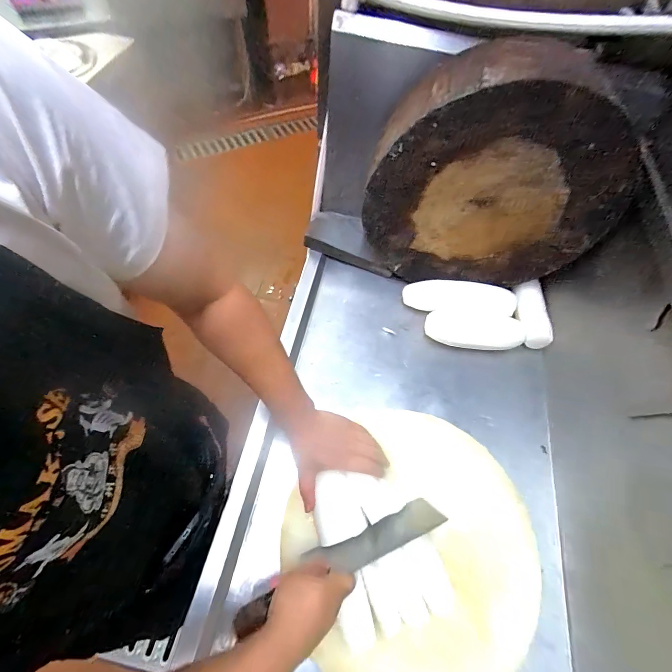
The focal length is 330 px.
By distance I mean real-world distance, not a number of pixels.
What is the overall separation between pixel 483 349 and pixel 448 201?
309mm

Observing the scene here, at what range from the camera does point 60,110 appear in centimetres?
19.3

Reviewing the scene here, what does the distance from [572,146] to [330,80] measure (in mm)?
429

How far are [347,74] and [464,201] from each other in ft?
1.027

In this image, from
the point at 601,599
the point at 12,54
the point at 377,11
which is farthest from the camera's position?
the point at 601,599

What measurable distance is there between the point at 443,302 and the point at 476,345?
0.360 ft

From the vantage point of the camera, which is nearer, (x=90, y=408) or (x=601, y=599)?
(x=90, y=408)

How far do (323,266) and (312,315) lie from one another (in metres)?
0.141

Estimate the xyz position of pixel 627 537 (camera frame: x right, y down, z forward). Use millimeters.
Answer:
(595, 410, 672)

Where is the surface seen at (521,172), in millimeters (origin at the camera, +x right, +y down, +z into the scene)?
(291, -256, 517)

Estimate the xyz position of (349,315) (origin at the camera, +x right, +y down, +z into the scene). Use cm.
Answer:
(2.9, -4.4, 72.1)

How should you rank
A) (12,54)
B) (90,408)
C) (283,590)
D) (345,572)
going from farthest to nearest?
(345,572)
(283,590)
(90,408)
(12,54)

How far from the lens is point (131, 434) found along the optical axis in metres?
0.278

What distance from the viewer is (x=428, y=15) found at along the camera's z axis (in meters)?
0.495

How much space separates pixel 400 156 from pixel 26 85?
1.474 feet

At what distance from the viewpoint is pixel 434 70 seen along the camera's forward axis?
21.13 inches

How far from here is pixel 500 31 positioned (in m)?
0.477

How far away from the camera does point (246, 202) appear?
2117 millimetres

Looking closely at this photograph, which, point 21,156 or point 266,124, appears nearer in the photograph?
point 21,156

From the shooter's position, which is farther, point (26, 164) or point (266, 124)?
point (266, 124)

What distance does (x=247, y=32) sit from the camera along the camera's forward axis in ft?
5.992

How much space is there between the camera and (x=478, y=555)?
1.559 feet

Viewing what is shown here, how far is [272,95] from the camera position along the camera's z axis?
204.2 centimetres
